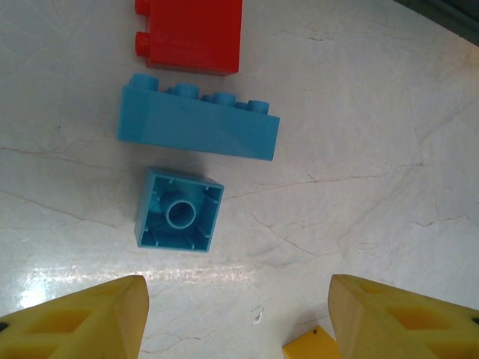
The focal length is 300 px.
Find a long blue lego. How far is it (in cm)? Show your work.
Location: (198, 124)
Edge pixels: (120, 105), (277, 131)
Apparent size = √((277 - 120)² + (131 - 105)²) = 159 px
True size ≈ 6.3 cm
Depth = focal length × true size / apparent size = 300 × 6.3 / 159 = 11.9 cm
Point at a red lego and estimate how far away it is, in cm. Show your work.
Location: (187, 34)
Edge pixels: (135, 37), (240, 37)
Apparent size = 240 - 135 = 105 px
True size ≈ 4.4 cm
Depth = focal length × true size / apparent size = 300 × 4.4 / 105 = 12.6 cm
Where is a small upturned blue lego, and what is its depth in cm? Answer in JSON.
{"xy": [179, 218], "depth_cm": 13.1}
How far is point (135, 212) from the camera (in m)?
0.14
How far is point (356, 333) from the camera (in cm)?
7.3
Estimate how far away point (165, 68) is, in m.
0.13
